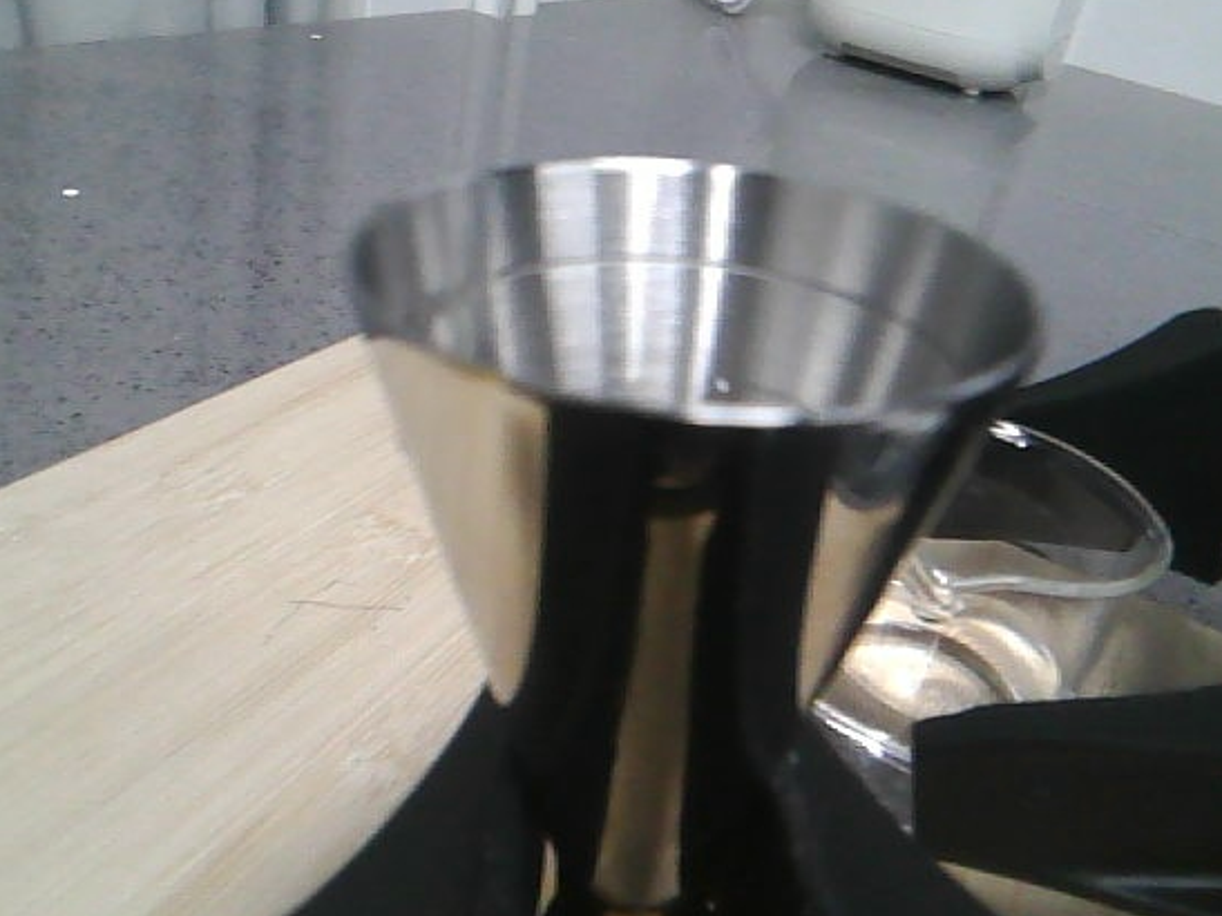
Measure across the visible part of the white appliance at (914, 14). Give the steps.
True size: about 20.4 cm
Endpoints: (814, 14), (1075, 14)
Size in the image = 1075 - 814 = 261 px
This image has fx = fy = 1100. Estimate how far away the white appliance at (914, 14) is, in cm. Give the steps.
Depth = focal length * true size / size in the image = 1100 * 20.4 / 261 = 86.0 cm
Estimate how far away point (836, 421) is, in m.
0.06
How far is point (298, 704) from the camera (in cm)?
19.2
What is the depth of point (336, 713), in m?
0.19
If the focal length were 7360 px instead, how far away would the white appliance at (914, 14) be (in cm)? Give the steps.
Depth = focal length * true size / size in the image = 7360 * 20.4 / 261 = 575.3 cm
